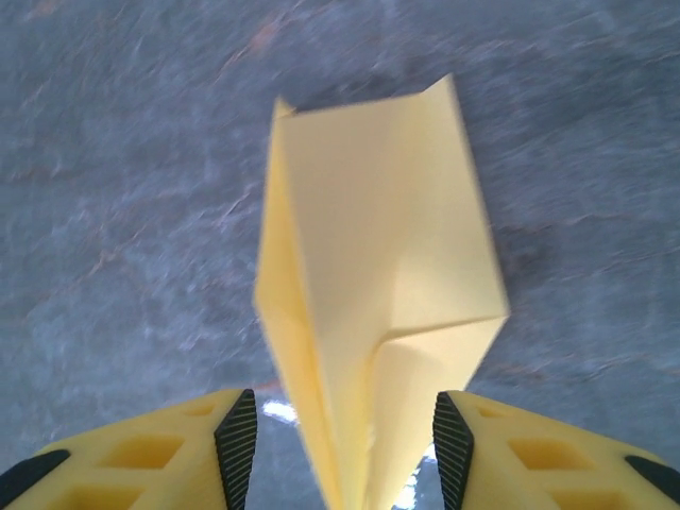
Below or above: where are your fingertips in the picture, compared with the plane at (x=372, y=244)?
below
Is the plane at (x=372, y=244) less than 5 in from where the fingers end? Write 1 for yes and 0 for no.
1
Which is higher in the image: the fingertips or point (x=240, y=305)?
point (x=240, y=305)
